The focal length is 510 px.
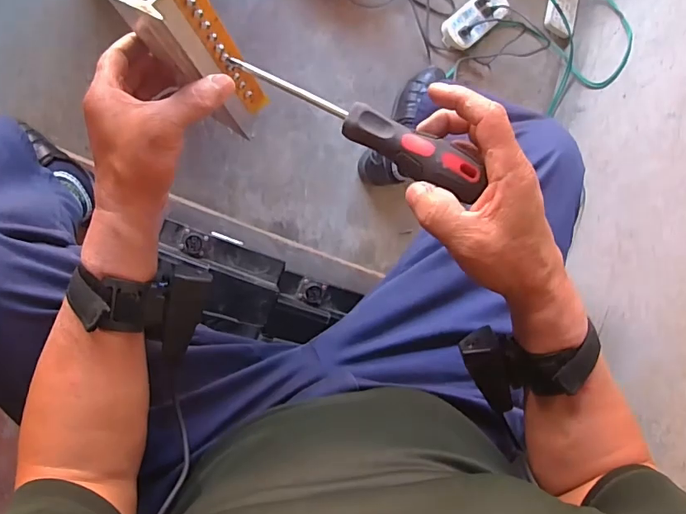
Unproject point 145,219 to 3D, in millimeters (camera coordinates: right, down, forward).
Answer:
(-133, -23, 323)

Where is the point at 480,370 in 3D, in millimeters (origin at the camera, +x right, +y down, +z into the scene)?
(104, 88, 371)

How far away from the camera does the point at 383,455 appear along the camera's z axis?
0.326 m

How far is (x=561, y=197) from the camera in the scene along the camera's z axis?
52.9 centimetres

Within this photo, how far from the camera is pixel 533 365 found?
35.1 cm

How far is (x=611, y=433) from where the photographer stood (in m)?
0.337

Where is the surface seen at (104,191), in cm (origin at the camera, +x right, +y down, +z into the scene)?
(-16.1, -4.0, 31.4)

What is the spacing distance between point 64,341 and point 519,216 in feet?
1.027

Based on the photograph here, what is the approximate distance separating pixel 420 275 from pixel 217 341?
21.6 centimetres

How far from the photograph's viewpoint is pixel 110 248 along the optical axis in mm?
312

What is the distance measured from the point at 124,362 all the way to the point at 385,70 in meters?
0.808

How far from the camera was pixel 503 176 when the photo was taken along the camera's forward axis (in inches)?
11.82

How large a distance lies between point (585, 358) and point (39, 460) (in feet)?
1.277

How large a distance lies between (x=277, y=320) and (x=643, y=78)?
799 millimetres

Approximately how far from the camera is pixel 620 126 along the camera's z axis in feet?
2.782

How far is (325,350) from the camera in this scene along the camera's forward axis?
0.500m

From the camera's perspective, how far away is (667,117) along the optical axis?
2.397 feet

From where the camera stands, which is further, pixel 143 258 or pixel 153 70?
pixel 153 70

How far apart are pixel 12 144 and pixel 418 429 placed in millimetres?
524
